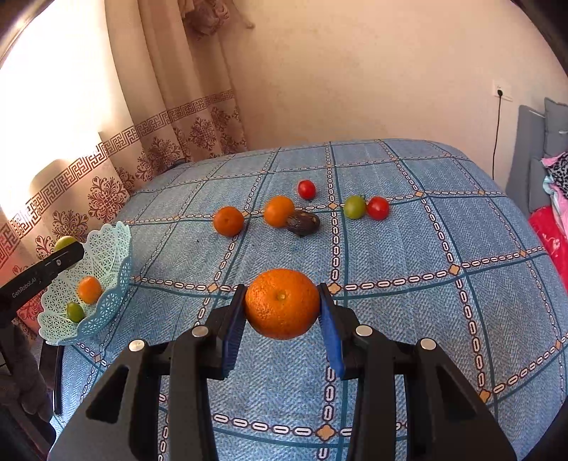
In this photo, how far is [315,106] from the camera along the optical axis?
93.1cm

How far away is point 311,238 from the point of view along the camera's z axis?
0.249 meters

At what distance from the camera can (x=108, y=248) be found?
27.3 centimetres

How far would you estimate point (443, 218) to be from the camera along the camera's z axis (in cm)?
21.2

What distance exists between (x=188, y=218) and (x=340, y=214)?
0.230m

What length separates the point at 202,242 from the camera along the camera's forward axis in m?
0.282

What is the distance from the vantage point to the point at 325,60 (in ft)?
2.506

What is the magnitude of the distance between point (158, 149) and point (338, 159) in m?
0.567

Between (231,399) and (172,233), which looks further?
(172,233)

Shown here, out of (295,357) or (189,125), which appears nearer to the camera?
(295,357)

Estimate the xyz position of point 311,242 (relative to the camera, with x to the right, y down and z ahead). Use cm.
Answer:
(3.4, 0.9, 24.3)

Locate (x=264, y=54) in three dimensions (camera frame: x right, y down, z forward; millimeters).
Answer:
(-83, -863, 790)

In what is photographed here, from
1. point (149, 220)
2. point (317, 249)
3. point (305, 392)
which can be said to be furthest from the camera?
point (149, 220)

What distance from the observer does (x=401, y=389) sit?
0.361ft

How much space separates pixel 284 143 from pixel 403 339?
1.108 m

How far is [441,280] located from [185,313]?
0.840 ft

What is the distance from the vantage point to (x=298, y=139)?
3.477ft

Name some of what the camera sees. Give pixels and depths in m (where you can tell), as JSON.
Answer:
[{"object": "black cable", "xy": [497, 124]}, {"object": "green tomato", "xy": [354, 206], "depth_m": 0.247}, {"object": "dark avocado", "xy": [302, 222], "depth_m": 0.238}, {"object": "basket", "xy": [107, 255], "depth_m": 0.272}, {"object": "blue checked cloth", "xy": [408, 319], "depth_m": 0.150}, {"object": "small green fruit", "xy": [75, 311]}]
